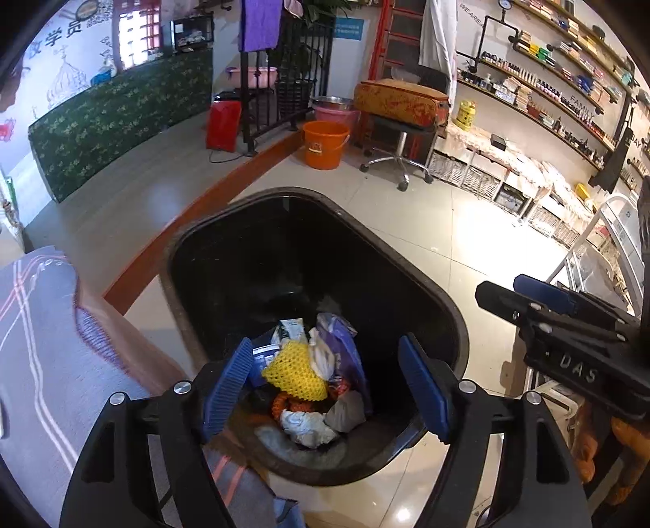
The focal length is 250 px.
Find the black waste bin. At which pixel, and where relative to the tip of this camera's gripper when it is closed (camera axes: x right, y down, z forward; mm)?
(443, 308), offset (105, -2, 78)

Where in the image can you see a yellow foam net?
[296, 371]

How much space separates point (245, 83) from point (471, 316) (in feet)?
4.825

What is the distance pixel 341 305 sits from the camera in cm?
35.7

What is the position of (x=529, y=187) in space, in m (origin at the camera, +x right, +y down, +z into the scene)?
(1.365, -0.573, 1.196)

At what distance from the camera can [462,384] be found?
0.228 ft

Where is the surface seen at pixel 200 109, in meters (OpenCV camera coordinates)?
(-1.263, -1.625, 1.853)

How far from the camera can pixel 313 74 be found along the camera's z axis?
153.8cm

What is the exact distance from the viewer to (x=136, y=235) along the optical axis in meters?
0.823

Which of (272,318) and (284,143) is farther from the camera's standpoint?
(284,143)

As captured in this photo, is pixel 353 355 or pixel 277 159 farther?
pixel 277 159

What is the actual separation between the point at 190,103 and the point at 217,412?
266.6 centimetres

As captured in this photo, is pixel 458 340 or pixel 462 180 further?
pixel 462 180

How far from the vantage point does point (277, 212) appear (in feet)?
0.990

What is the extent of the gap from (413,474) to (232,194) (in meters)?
1.418

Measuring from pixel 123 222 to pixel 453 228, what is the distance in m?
1.688

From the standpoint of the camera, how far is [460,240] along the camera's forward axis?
1174 mm

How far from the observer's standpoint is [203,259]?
0.875 ft

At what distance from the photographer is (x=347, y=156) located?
1.607m
